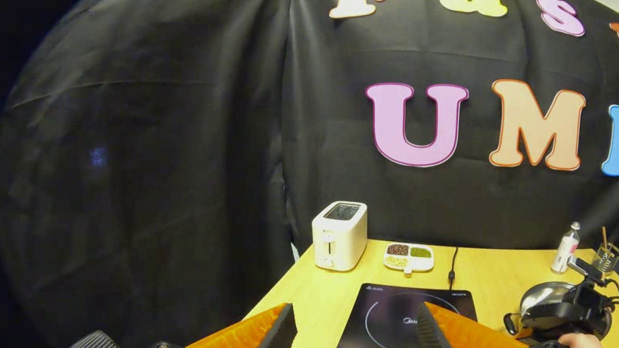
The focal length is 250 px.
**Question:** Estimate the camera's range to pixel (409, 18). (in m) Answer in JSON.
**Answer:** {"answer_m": 0.654}

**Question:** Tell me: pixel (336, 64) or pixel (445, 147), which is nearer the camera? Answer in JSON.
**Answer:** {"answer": "pixel (445, 147)"}

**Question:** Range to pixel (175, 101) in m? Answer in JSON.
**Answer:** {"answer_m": 0.530}

